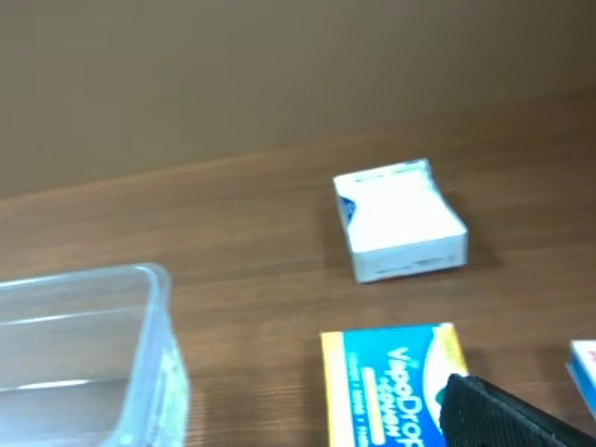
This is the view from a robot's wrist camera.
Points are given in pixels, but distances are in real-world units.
Euclidean distance the spot at (542, 287) to the spot at (38, 35) ... 537mm
nearest pick (the spot at (222, 380), the spot at (38, 35)) ... The spot at (222, 380)
the spot at (542, 287) camera depth ... 375mm
